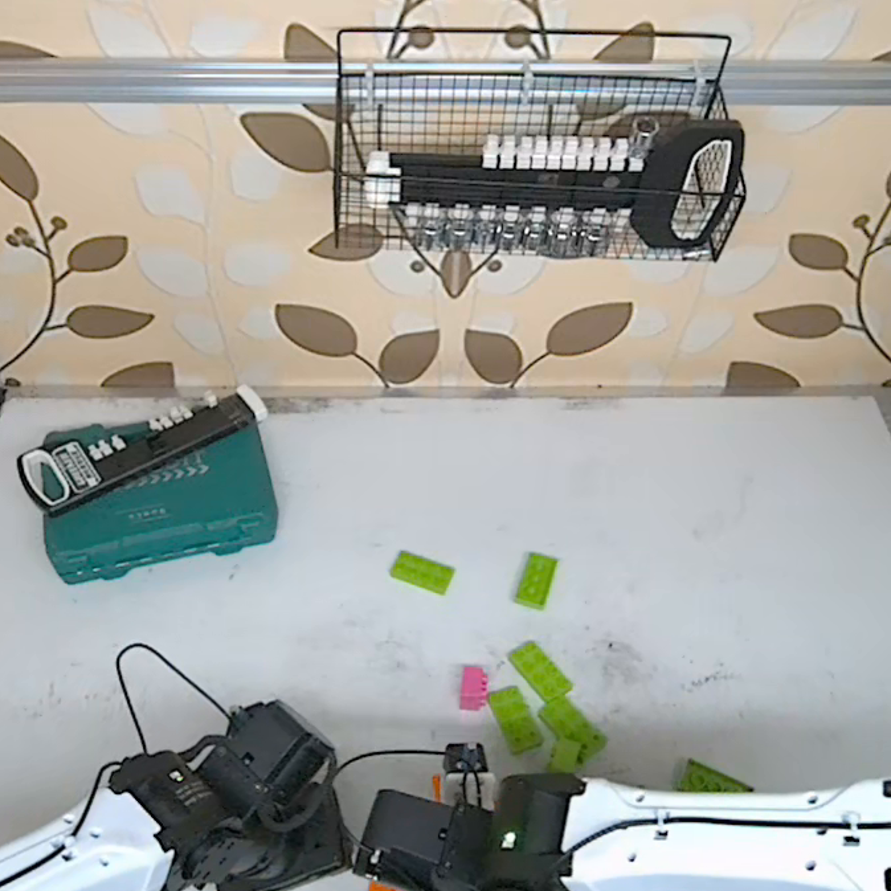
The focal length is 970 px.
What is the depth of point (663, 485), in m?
1.121
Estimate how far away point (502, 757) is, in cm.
92.8
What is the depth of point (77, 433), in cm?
112.5
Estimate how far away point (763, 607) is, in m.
1.042
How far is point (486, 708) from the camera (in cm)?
96.4
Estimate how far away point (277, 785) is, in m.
0.671
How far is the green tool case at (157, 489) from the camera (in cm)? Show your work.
Actual span ≈ 24.8 cm
Edges: (45, 515), (269, 463)
Span in pixels = √((269 - 45)² + (515 - 463)²) = 230 px
Depth = focal length · actual span / span in pixels = 970 · 24.8 / 230 = 104.6 cm
